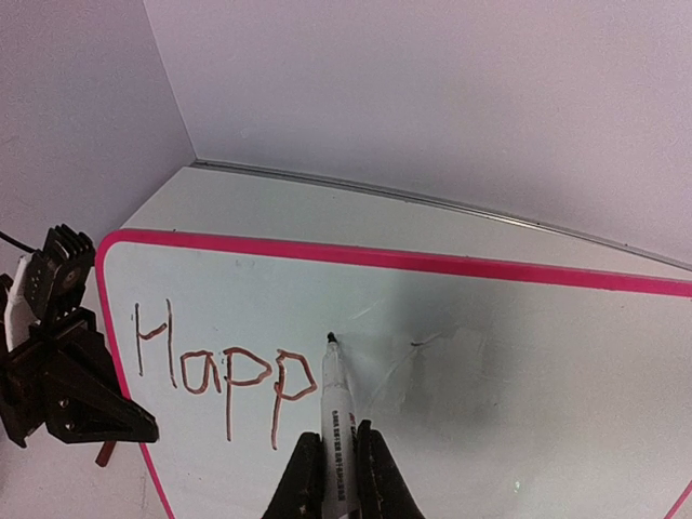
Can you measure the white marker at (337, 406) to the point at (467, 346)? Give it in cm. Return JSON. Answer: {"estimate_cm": 6.0}
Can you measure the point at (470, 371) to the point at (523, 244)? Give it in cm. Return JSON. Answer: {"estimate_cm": 39.6}
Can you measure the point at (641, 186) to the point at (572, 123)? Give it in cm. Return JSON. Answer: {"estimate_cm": 13.9}
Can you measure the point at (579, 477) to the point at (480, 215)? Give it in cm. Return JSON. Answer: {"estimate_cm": 46.9}
